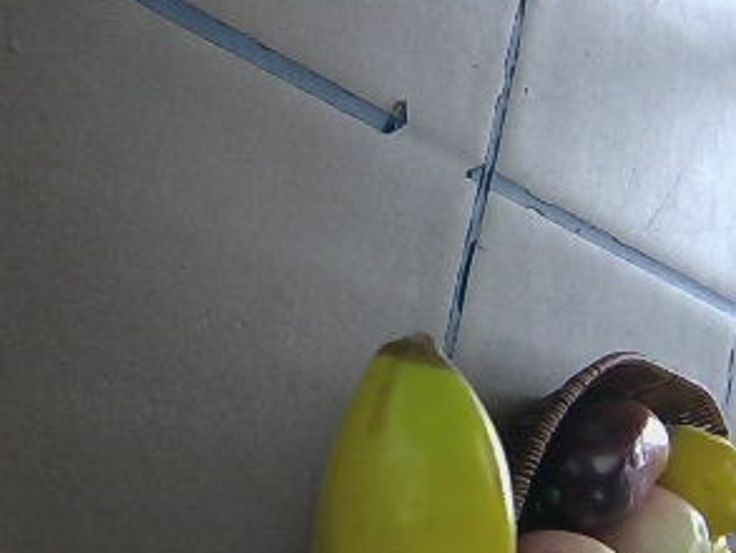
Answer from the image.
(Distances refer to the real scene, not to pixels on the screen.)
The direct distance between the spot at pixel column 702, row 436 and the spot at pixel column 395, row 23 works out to 36.5 centimetres.
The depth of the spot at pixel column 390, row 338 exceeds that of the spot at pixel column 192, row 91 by 12.9 centimetres.
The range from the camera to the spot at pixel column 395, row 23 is 56.8 centimetres.
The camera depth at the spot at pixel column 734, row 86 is 90.8 centimetres.
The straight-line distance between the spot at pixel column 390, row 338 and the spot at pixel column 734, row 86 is 44.5 centimetres.
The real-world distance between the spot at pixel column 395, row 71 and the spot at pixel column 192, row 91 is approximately 13.9 centimetres.
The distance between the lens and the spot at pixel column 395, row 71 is 57.3 centimetres.
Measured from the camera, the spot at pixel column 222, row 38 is 47.7 centimetres away.
